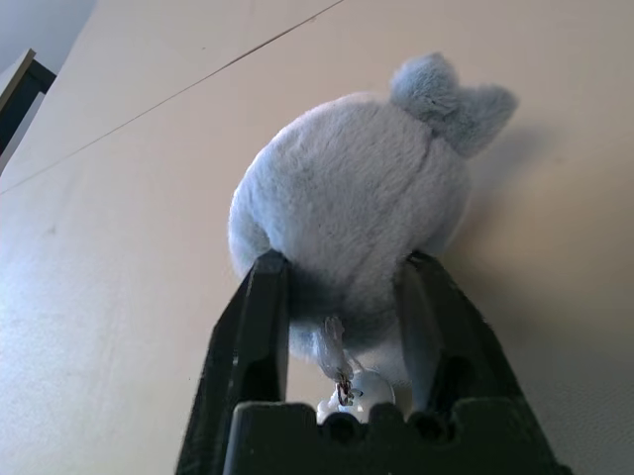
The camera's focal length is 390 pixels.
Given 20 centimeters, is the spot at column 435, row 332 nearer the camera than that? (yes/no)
Yes
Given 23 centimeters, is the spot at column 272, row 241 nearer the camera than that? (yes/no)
Yes
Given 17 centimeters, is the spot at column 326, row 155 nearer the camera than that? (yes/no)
Yes
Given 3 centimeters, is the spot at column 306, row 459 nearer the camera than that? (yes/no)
No
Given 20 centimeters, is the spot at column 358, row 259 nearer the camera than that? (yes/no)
Yes
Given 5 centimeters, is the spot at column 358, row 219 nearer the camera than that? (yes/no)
No
